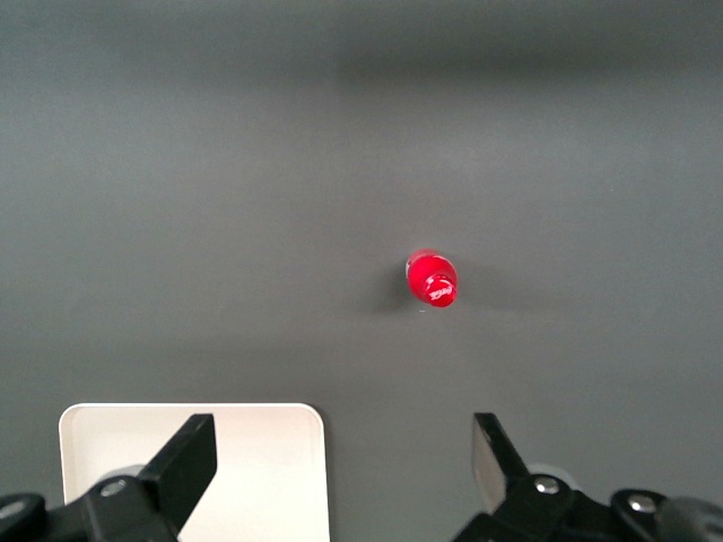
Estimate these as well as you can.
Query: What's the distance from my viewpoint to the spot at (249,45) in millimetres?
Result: 536 mm.
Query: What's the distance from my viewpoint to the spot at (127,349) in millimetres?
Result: 590 mm.
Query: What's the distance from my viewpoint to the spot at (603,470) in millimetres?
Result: 584 mm.
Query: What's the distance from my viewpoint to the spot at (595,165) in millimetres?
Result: 538 mm.
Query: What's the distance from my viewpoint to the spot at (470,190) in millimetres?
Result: 548 mm.
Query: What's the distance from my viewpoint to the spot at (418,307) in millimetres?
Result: 569 mm.
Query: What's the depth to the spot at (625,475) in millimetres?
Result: 584 mm.
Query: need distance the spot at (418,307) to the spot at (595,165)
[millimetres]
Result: 284 mm.
